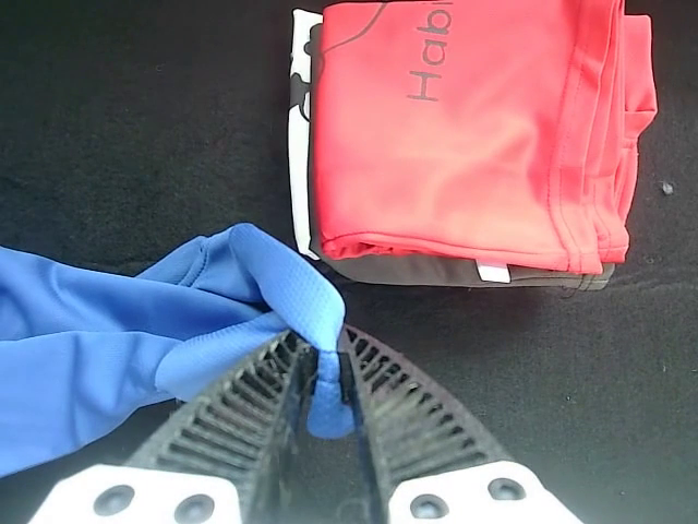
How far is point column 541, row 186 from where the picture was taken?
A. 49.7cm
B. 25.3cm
B
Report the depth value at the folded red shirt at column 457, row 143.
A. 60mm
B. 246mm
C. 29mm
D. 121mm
B
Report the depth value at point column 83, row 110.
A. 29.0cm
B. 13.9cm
A
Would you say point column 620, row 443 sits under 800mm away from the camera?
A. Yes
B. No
A
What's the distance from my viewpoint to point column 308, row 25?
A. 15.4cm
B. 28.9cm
B
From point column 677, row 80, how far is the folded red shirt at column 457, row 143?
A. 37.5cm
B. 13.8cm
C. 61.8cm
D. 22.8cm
D
